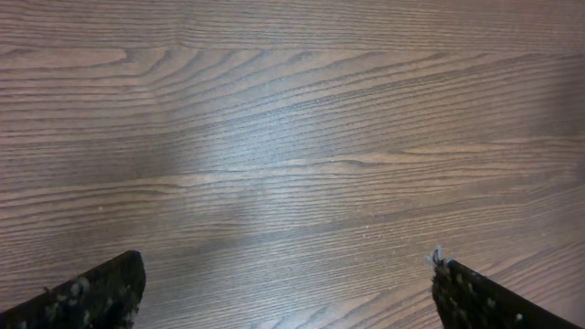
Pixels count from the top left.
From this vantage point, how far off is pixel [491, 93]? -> about 40.2cm
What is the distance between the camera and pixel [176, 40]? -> about 29.1cm
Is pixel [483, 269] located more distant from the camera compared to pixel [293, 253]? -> yes
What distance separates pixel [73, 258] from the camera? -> about 26.2cm
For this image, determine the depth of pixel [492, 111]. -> about 40.2cm
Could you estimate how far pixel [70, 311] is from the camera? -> about 6.5cm
